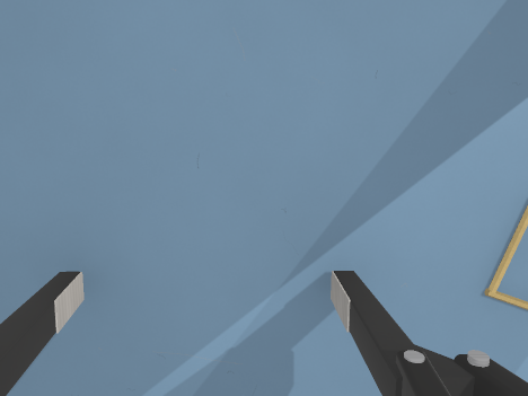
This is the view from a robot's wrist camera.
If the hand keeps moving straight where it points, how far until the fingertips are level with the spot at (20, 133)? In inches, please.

I'd say 0.2 inches.

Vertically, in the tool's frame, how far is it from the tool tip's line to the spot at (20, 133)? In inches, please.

Shift 2.2 inches up to line up.

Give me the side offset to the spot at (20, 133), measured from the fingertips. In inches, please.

2.6 inches to the left, more or less.

